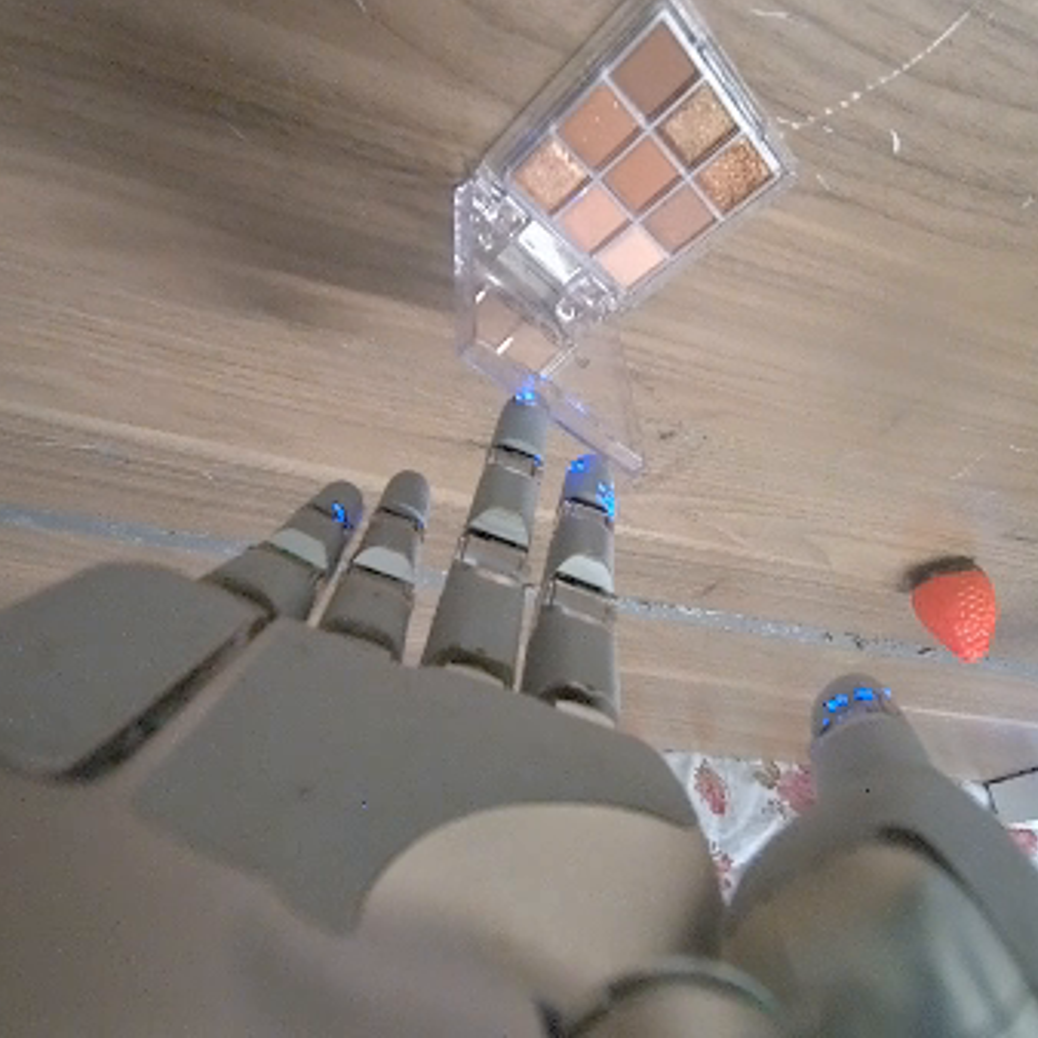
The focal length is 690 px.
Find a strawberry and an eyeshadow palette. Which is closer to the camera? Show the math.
Strawberry: at (956, 606), depth ≈ 37.9 cm
Eyeshadow palette: at (634, 161), depth ≈ 19.7 cm
Depths: 19.7 < 37.9
Closer: eyeshadow palette
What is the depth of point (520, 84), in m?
0.189
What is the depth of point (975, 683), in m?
0.542
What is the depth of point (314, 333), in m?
0.259
